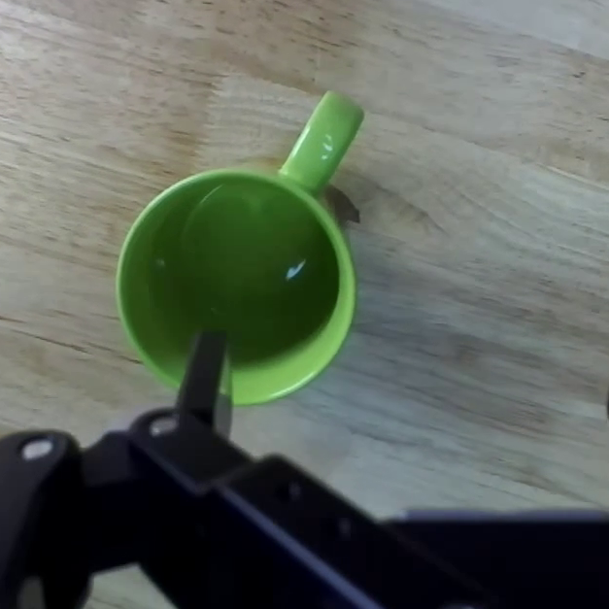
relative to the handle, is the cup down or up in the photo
down
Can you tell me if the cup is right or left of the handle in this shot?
left
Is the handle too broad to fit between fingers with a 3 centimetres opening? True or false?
false
